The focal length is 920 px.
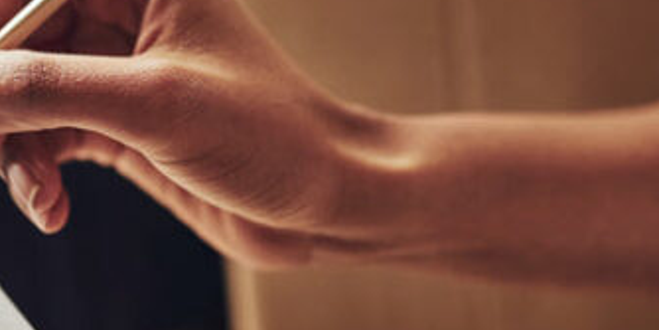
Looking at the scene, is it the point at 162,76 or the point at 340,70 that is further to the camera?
the point at 340,70

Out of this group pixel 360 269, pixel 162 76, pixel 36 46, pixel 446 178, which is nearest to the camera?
pixel 162 76

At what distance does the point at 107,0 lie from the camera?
38 cm

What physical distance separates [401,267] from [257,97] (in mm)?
169

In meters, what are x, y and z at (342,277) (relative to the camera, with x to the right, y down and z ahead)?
(0.01, 0.06, 0.53)

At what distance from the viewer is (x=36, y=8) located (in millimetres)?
316

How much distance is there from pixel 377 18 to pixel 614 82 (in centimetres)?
15

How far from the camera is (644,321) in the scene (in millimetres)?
581

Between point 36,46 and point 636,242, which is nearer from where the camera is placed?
point 36,46

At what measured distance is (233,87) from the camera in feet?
1.12

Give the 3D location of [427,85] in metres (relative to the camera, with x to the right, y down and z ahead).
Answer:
(0.06, -0.05, 0.55)

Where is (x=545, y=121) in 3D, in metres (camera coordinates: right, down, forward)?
(0.11, -0.02, 0.49)

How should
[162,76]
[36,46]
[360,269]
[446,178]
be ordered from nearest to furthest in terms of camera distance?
1. [162,76]
2. [36,46]
3. [446,178]
4. [360,269]

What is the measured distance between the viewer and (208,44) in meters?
0.35

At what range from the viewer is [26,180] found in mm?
350

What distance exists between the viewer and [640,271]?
1.64ft

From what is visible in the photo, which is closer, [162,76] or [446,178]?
[162,76]

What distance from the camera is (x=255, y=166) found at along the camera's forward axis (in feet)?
1.19

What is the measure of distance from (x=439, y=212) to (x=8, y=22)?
224 millimetres

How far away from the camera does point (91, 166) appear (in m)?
0.57

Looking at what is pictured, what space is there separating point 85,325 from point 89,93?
337 millimetres

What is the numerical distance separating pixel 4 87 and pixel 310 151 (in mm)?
143

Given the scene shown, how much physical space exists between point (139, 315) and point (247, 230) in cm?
21
